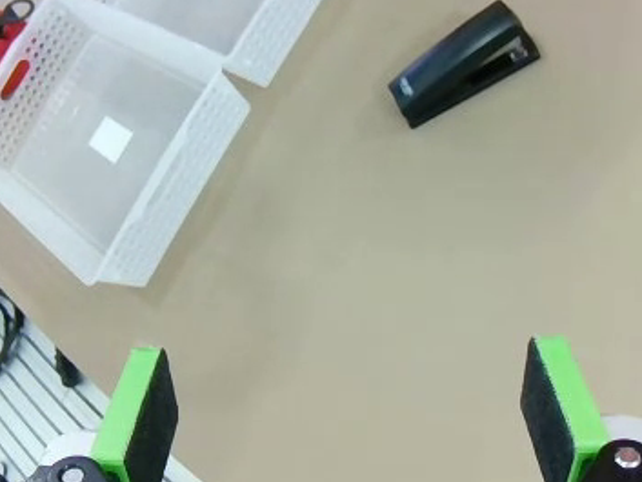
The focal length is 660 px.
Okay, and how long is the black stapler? 110 mm
